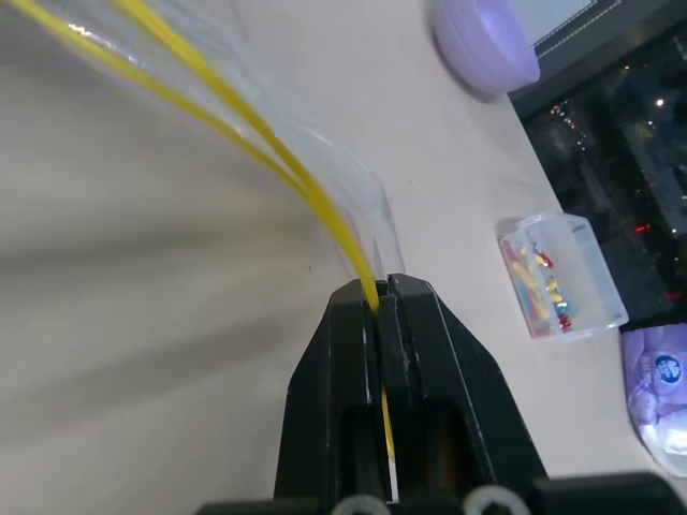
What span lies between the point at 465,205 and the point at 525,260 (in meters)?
0.071

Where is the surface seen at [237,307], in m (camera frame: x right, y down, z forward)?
(-0.042, 0.020, 0.166)

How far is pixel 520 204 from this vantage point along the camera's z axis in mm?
407

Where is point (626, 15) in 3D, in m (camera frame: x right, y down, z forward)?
(0.400, -0.343, 0.586)

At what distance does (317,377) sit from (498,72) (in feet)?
1.292

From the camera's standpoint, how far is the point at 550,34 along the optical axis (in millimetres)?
635

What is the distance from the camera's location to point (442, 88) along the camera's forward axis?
380 mm

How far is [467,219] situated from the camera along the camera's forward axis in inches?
12.72

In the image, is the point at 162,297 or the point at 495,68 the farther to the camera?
the point at 495,68

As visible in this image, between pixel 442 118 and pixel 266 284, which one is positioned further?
pixel 442 118

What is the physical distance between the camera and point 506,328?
303 mm

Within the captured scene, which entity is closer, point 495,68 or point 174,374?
point 174,374

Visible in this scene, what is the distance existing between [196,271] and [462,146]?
0.278m

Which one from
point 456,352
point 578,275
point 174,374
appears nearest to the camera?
point 456,352

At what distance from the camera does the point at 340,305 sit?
0.082 m

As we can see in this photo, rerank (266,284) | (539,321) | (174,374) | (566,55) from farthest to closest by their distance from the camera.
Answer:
(566,55) → (539,321) → (266,284) → (174,374)

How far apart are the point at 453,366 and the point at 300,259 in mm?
134

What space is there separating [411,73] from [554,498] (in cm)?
35.0

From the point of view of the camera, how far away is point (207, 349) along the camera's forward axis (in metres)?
0.152

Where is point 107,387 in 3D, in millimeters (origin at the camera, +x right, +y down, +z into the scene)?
(-73, 40, 128)

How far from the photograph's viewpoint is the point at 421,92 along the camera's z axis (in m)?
0.347

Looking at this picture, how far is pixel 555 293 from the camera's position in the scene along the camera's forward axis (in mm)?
368
